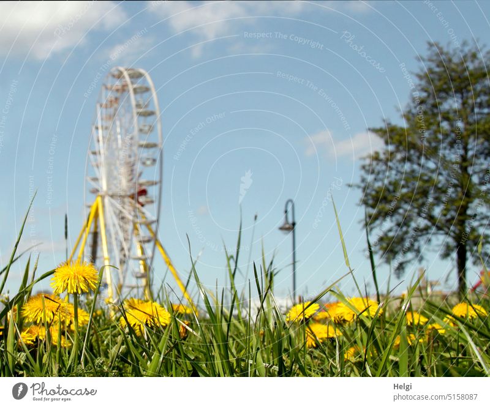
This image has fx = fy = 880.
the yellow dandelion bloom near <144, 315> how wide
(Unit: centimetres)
Best guess: 4.1 cm.
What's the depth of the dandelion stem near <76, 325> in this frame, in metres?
Roughly 0.723 m from the viewpoint.
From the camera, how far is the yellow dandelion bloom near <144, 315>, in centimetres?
Roughly 79.2 cm from the viewpoint.
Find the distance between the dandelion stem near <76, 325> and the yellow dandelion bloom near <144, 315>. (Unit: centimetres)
It's about 8.4 cm.
